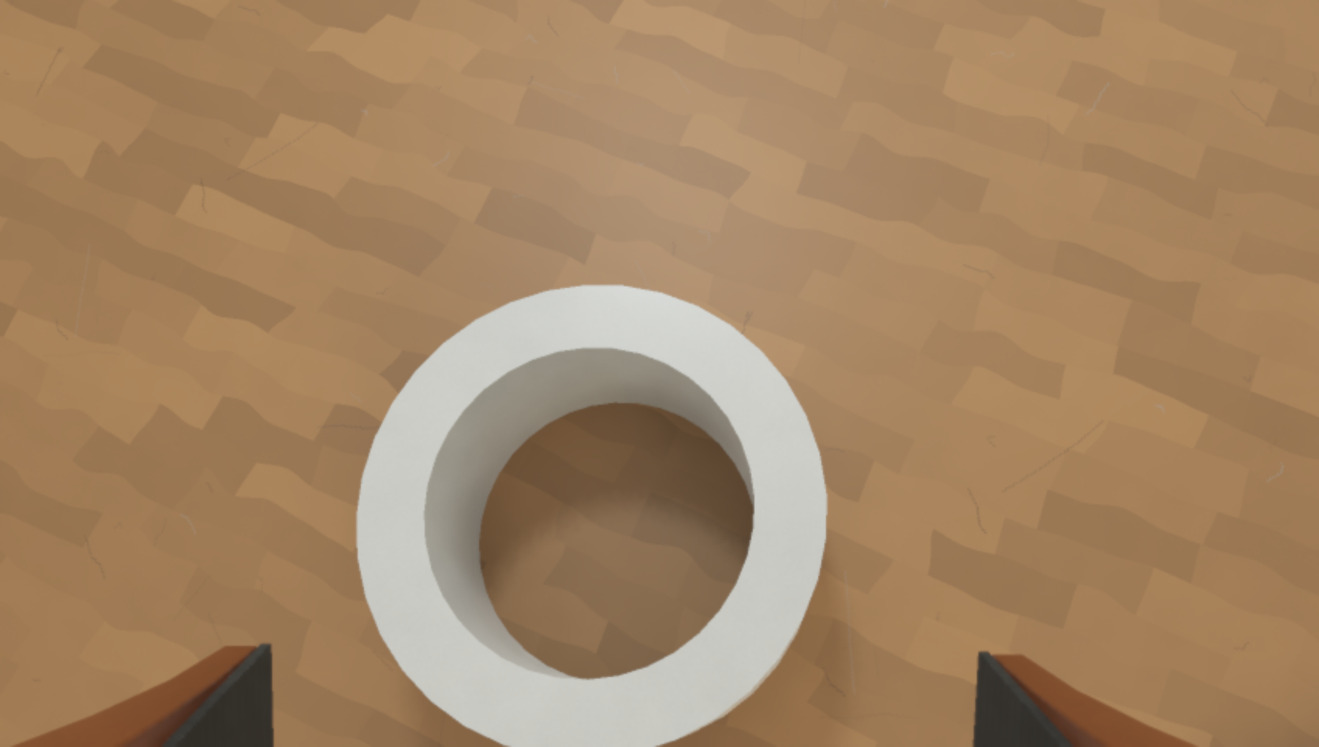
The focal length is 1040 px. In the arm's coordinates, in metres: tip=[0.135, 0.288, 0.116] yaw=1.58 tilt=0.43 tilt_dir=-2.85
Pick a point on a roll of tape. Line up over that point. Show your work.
Roll of tape: at (475, 439)
Where the gripper would land: (686, 702)
Offset right in the image: about -0.054 m
Offset up in the image: about 0.063 m
Image right, in the arm's axes = (cos(yaw), sin(yaw)) = (cos(1.58), sin(1.58)) = (-0.009, 1.000)
Image up, in the arm's axes = (-sin(yaw), cos(yaw)) = (-1.000, -0.009)
Move = offset right * image right + offset up * image up = -0.054 * (-0.009, 1.000) + 0.063 * (-1.000, -0.009) = (-0.063, -0.055) m
Target = tip + move = (0.135, 0.288) + (-0.063, -0.055) = (0.072, 0.233) m
Length of the move = sqrt((-0.063)^2 + (-0.055)^2) = 0.084 m
Lined up to begin with (within 0.02 m)? 0.084 >= 0.02, so no
